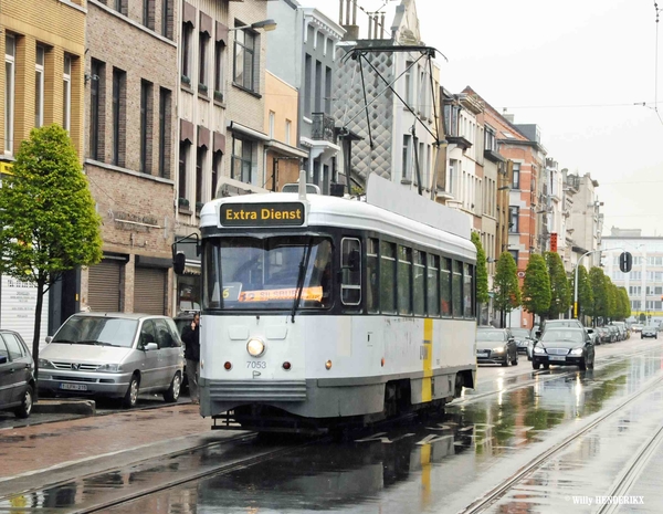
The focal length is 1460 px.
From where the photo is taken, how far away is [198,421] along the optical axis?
22766 millimetres

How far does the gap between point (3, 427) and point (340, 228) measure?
596 cm

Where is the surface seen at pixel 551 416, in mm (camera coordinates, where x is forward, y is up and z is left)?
(25359, -2757, -3819)

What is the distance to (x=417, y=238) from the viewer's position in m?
21.4

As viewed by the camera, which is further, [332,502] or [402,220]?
[402,220]

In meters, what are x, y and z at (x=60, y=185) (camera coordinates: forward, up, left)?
(25.14, 1.23, 4.66)

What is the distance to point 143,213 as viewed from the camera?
38.2 m

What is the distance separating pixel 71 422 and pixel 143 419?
1574 millimetres

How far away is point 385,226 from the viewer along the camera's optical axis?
19.4 m

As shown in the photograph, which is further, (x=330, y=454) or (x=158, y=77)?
(x=158, y=77)

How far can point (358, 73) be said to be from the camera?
219ft

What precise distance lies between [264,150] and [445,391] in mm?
25138

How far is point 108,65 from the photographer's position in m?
35.7

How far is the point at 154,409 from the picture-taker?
2581cm

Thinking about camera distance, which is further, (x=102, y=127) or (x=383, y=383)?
(x=102, y=127)

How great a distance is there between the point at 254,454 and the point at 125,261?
2061 centimetres

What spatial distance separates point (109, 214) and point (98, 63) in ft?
12.0

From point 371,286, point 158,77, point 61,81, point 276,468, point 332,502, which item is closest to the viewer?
point 332,502

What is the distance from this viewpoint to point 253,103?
4716cm

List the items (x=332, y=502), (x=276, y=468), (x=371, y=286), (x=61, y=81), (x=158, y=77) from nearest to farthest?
(x=332, y=502) → (x=276, y=468) → (x=371, y=286) → (x=61, y=81) → (x=158, y=77)

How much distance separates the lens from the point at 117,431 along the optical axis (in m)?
20.5

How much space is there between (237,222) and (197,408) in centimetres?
917

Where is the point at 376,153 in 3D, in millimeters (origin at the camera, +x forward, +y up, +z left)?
(72438, 5140, -2215)
